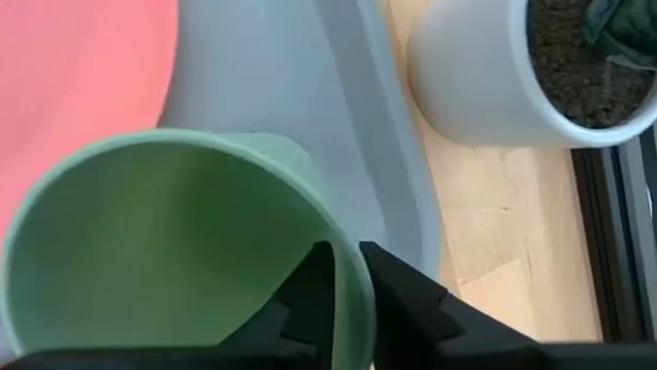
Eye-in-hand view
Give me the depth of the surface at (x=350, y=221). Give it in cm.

Close to 20.6 centimetres.

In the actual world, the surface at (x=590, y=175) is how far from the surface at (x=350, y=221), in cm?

Looks like 15.2 centimetres.

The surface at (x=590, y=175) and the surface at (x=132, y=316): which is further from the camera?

The surface at (x=590, y=175) is the farther one.

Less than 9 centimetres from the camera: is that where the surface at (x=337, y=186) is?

No

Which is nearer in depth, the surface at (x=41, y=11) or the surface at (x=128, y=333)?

The surface at (x=128, y=333), by the look of it.

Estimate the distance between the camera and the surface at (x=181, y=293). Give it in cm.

Its depth is about 12.7 centimetres.

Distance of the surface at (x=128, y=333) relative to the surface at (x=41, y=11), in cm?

Approximately 13.5 centimetres.

